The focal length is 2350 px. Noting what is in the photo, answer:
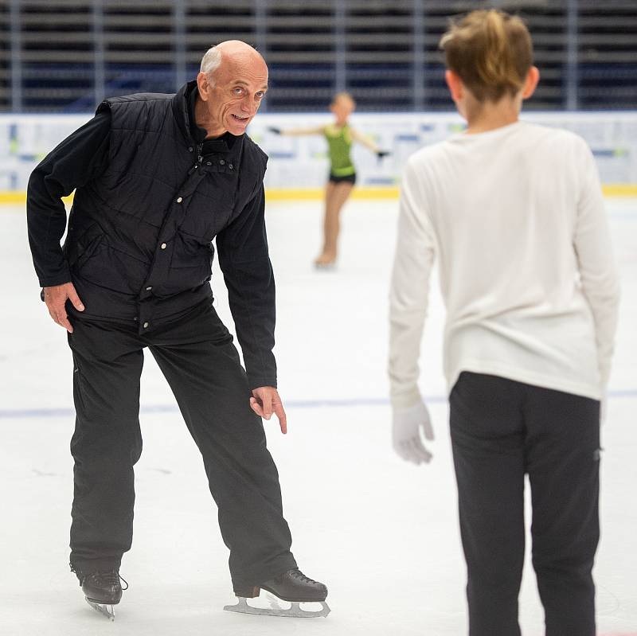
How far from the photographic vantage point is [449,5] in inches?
1379

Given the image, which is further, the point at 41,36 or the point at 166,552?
the point at 41,36

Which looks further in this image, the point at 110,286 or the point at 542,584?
the point at 110,286

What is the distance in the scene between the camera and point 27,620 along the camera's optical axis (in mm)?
5133

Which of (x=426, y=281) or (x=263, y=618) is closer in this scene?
(x=426, y=281)

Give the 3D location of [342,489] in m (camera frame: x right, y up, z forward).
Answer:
(0.07, -0.52, 7.21)

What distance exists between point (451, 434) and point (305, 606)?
1753 millimetres

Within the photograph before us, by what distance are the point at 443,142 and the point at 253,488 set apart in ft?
6.02

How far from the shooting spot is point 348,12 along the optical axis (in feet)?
119

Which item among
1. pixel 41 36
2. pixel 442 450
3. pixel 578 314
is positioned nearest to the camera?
pixel 578 314

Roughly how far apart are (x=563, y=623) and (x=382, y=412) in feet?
18.7

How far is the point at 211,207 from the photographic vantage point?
4914 mm

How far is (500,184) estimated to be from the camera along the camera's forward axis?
3434mm

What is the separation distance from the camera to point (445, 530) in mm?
6383

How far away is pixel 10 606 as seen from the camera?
17.3 ft

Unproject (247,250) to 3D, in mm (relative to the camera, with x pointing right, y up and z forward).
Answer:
(-155, 148, 5133)

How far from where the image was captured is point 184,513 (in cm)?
668

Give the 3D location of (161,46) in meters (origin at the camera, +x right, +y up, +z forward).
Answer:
(-2.38, 4.11, 35.62)

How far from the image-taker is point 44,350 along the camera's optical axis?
1199 cm

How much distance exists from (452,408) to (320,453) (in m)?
4.44

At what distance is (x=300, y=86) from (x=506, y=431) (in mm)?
31921

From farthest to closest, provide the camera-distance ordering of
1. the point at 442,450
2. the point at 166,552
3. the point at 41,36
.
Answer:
the point at 41,36 > the point at 442,450 > the point at 166,552

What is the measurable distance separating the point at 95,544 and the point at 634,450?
3.32 m
